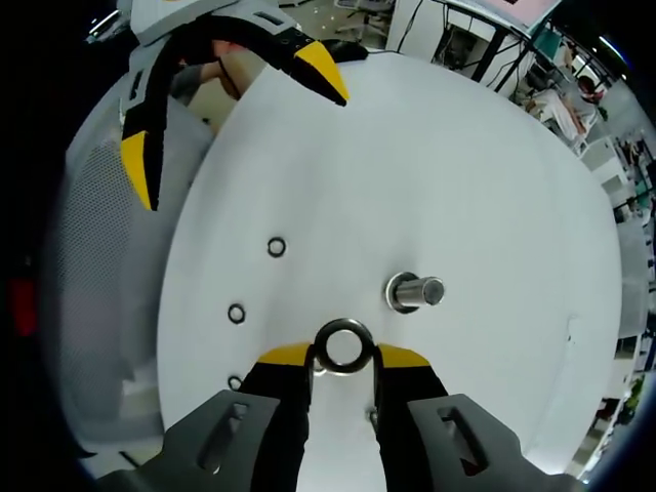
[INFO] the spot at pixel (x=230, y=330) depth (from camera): 175 mm
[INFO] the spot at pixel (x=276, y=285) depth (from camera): 185 mm
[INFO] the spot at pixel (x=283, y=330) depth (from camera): 176 mm
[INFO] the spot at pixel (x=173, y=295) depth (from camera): 179 mm
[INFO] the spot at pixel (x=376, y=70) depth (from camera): 256 mm
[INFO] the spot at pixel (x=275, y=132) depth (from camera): 221 mm
